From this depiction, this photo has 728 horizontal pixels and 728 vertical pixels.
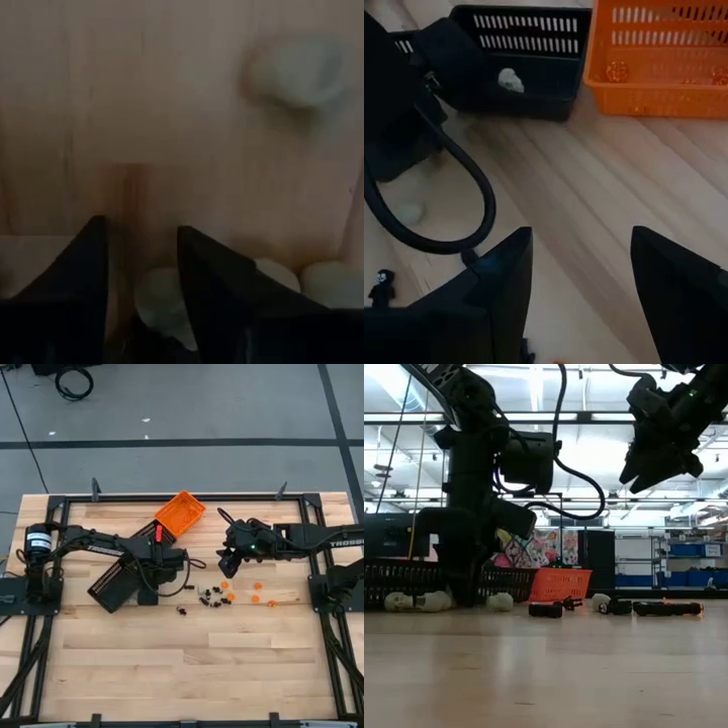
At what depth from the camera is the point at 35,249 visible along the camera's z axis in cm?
10.8

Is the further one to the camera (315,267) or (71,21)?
(315,267)

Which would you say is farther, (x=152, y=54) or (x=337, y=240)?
(x=337, y=240)

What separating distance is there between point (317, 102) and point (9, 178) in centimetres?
9.8

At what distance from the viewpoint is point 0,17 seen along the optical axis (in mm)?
82

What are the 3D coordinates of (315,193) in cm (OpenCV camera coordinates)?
(4.4, 0.4, 11.7)

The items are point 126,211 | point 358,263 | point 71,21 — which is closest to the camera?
point 71,21

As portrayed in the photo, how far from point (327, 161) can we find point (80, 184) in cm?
8.0

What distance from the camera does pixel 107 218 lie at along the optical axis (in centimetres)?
10.8

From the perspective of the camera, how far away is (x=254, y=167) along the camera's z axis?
0.11 meters

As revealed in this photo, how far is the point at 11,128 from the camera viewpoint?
0.304ft

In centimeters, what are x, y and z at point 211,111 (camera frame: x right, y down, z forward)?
(0.9, -2.1, 10.1)

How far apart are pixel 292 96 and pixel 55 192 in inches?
3.09

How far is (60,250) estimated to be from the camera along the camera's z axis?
4.30 inches

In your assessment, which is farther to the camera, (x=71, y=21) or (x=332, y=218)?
(x=332, y=218)

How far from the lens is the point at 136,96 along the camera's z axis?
0.315 feet

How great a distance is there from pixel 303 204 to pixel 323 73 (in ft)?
0.14

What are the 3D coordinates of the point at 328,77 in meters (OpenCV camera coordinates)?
(0.042, -0.030, 0.102)

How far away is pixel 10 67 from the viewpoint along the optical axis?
0.285ft

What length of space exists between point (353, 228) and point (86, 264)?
0.10 metres

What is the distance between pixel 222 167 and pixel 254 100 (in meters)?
0.02

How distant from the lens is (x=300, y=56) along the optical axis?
0.10 meters

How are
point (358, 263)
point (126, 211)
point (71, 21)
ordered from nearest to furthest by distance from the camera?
1. point (71, 21)
2. point (126, 211)
3. point (358, 263)
